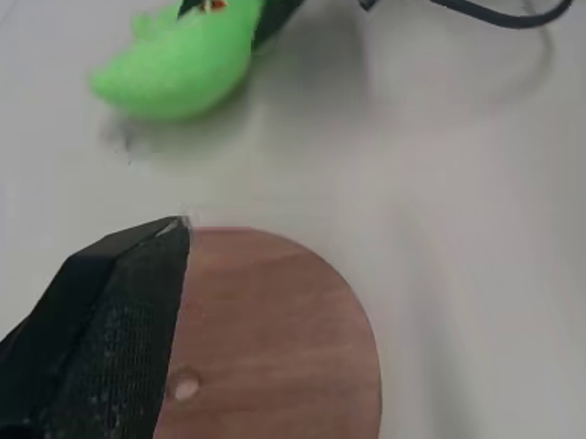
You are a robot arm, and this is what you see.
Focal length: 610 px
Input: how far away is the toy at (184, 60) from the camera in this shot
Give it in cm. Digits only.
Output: 26.6
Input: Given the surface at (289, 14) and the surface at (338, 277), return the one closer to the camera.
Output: surface at (338, 277)
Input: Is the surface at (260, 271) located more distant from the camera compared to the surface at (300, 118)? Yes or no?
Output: No
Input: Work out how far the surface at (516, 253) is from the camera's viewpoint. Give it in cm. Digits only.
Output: 23.8
